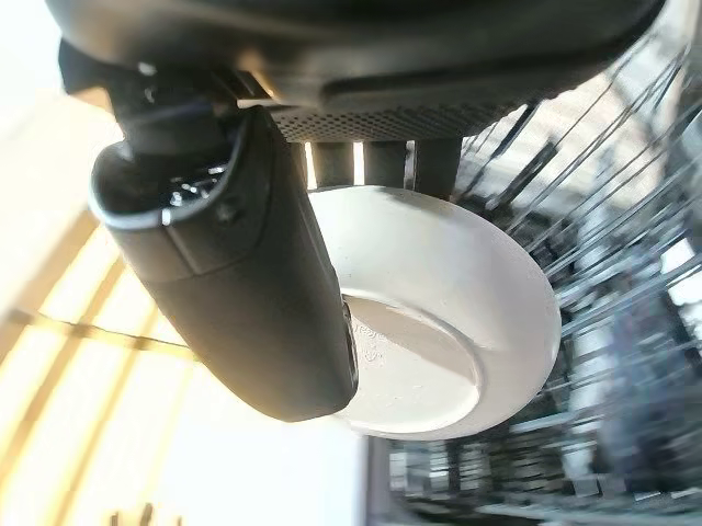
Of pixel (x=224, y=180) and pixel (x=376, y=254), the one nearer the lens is pixel (x=224, y=180).
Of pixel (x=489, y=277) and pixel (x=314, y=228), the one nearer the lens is pixel (x=314, y=228).
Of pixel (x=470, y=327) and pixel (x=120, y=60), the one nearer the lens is pixel (x=120, y=60).
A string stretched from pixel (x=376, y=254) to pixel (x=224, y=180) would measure 79 mm.
